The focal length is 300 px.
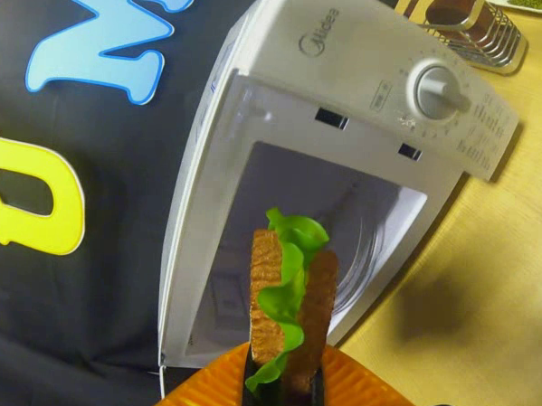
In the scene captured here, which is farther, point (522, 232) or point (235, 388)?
point (522, 232)

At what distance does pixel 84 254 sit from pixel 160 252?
18.3cm

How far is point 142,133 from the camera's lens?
48.7 cm

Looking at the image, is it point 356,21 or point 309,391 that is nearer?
point 309,391

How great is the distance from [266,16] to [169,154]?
1.452 feet

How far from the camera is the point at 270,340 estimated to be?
105 millimetres

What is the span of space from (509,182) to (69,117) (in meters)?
0.67

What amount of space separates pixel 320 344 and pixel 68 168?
0.56m

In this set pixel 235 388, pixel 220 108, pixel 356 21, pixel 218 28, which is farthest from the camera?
pixel 218 28

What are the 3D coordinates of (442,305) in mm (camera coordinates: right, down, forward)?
(181, 119, 249)

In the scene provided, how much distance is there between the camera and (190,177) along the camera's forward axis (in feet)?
0.62

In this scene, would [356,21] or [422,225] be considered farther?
[422,225]

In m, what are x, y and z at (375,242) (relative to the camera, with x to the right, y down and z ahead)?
(0.113, 0.048, 0.296)

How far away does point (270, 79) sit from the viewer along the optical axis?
133 millimetres

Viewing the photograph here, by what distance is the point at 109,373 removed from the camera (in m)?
0.56

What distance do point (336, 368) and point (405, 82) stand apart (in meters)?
0.17

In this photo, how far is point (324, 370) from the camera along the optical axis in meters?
0.10

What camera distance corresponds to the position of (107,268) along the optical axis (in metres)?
0.56

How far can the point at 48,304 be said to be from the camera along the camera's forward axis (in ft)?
1.72

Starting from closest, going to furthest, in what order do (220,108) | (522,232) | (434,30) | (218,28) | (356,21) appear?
(356,21) → (220,108) → (522,232) → (434,30) → (218,28)

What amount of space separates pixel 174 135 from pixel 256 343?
48.0 centimetres

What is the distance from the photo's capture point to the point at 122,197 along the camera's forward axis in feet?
1.75

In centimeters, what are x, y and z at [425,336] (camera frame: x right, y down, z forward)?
(17.2, 16.5, 25.5)
